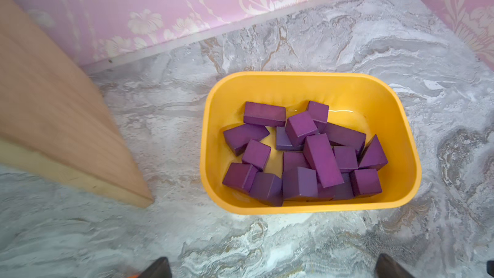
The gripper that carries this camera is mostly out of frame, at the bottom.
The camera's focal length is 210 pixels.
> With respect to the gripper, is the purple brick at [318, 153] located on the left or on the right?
Right.
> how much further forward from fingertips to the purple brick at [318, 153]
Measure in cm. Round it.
17 centimetres.
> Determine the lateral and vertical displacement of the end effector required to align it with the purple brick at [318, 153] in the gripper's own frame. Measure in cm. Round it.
Right by 6 centimetres, down by 4 centimetres.
